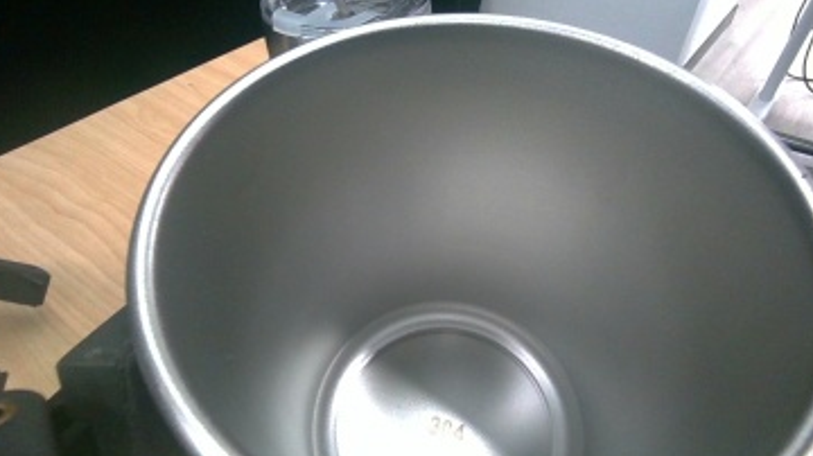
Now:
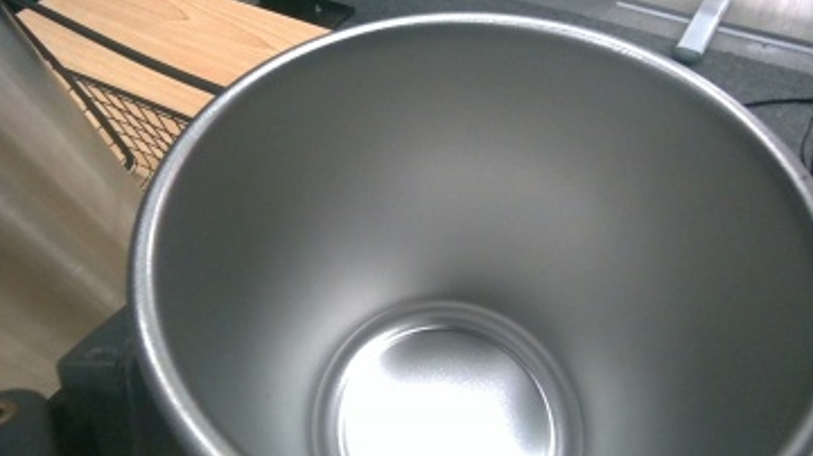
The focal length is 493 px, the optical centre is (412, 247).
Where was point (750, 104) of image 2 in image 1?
hidden
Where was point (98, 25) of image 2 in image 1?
hidden
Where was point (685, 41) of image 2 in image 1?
hidden
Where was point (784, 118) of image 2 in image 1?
out of view
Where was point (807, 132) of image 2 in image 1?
out of view
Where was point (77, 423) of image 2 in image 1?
on the gripper
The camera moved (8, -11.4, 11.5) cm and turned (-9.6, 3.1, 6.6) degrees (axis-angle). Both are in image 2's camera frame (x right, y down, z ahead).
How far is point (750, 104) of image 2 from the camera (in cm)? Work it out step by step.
Same point in image 1: hidden, so can't triangulate
Depth ~ 126.5 cm
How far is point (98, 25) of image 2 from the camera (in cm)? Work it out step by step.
Same point in image 1: hidden, so can't triangulate
Depth ~ 41.3 cm
